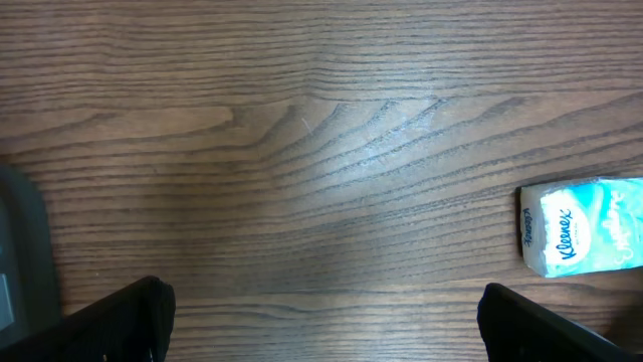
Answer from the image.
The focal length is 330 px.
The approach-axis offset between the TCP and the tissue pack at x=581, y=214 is 0.09 m.
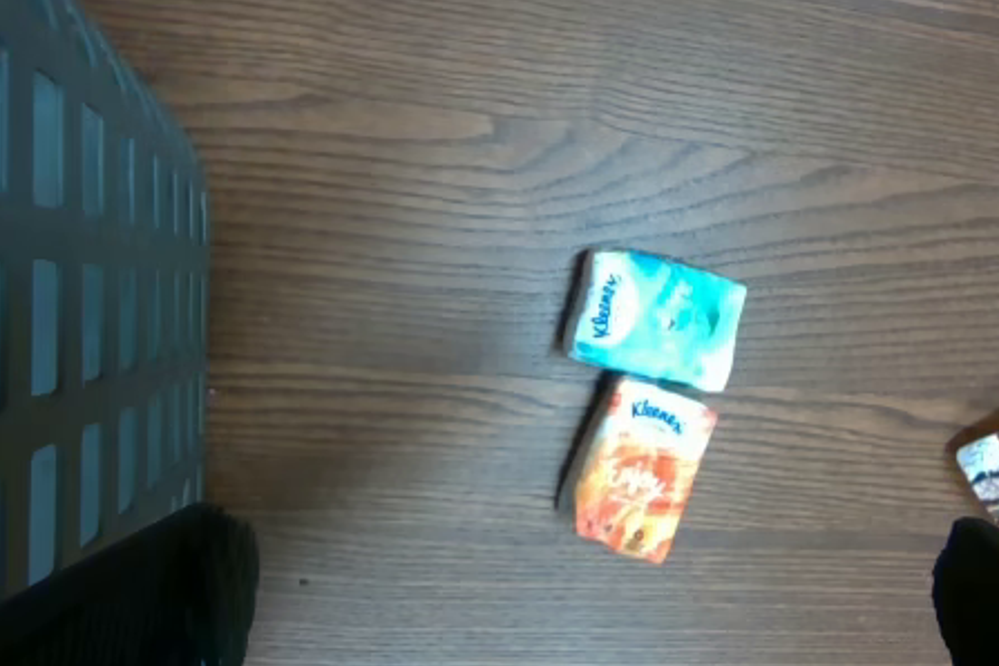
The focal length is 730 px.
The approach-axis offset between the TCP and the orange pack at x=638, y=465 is 0.19 m.
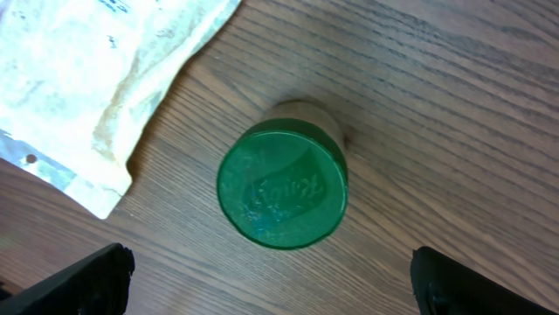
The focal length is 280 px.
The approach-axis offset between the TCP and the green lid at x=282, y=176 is 0.05 m.
